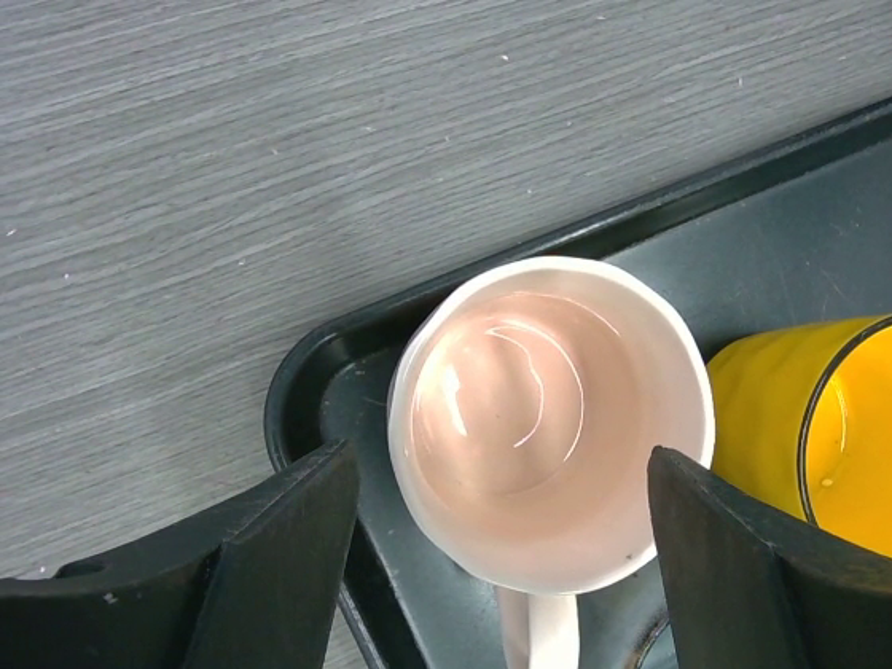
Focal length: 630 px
In standard image coordinates, is the x value of the black tray at [883, 211] less than half the image width?
no
Once the photo is flipped left to right, which side of the frame holds the black tray at [883, 211], right or left?
left
